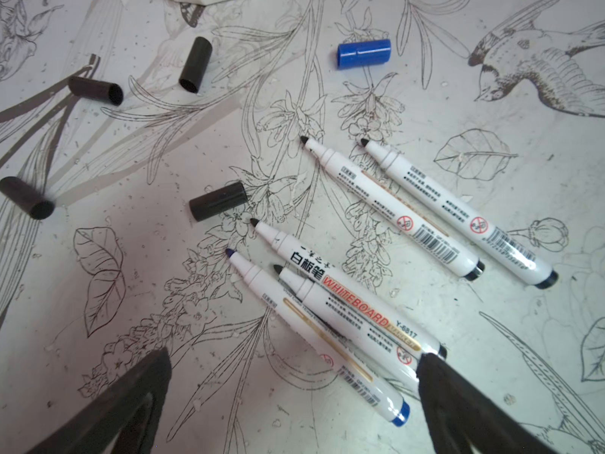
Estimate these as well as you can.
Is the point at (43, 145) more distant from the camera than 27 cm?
no
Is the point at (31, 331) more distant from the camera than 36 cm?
no
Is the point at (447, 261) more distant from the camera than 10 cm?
yes
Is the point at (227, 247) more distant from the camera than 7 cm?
yes
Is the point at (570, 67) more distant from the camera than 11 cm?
yes
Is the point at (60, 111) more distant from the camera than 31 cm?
no
